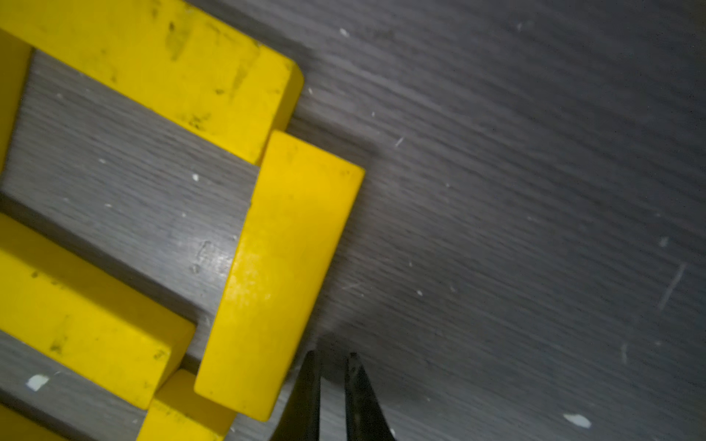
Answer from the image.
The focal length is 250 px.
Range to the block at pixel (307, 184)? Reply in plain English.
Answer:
It's roughly 7.4cm from the lens.
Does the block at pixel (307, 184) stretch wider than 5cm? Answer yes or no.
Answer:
No
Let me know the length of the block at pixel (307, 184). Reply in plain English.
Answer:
close to 9.1cm
